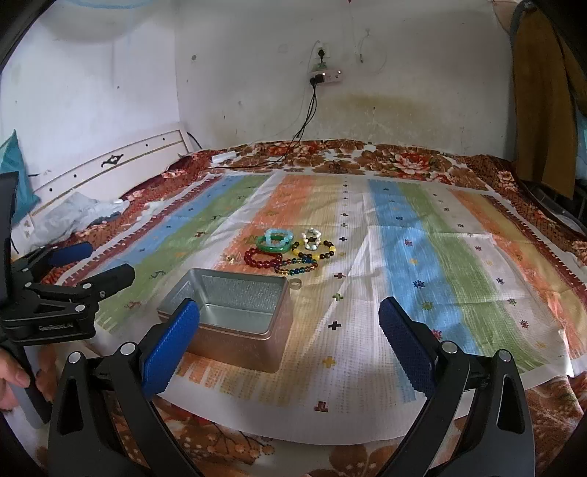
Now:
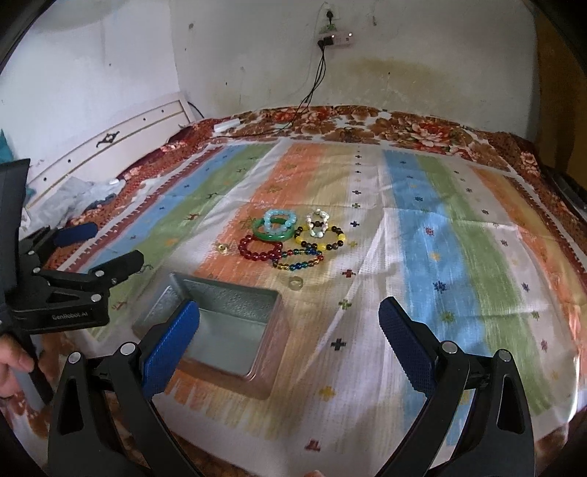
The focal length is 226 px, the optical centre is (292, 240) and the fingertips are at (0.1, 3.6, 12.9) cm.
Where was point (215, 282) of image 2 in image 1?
[232, 275]
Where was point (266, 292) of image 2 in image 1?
[275, 280]
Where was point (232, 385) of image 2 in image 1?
[244, 362]
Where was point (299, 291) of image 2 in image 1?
[298, 290]
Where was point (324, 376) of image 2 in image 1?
[325, 350]
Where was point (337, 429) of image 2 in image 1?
[340, 392]
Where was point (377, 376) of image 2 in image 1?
[370, 349]
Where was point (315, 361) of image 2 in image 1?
[316, 340]
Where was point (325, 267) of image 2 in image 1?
[319, 272]
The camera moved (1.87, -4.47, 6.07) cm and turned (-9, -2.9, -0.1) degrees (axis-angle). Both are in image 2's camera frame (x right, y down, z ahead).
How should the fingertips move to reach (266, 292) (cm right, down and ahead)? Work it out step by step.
Same point in image 1: (275, 280)
Lens distortion: small
With the camera's turn undone = (275, 280) rotated by (9, 2.9, 0.1) degrees = (287, 244)
Parallax in y = 244 − 292 = -48 px
Pixels from centre = 244 − 240 = 4 px
Depth = (focal length × move down − pixels from centre × move ahead) ÷ parallax = (226 × (-4.47) − 4 × 6.07) ÷ (-48) = (-1010.22 − 24.28) ÷ (-48) = -1034.5 ÷ (-48) = 21.6 cm
Right of the camera ≈ -2.6 cm
Down from the camera ≈ 5.1 cm
From the fingertips = (right, down, depth) − fingertips = (-2.6, 5.1, 21.6) − (0.1, 3.6, 12.9) = (-2.7, 1.5, 8.7) cm
Between the fingers? no
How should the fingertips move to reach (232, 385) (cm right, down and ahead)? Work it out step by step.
Same point in image 1: (244, 362)
Lens distortion: too large to triangulate
Depth ≈ 16.3 cm
Right of the camera ≈ -5.3 cm
Down from the camera ≈ 12.7 cm
From the fingertips = (right, down, depth) − fingertips = (-5.3, 12.7, 16.3) − (0.1, 3.6, 12.9) = (-5.4, 9.1, 3.4) cm
Between the fingers? no
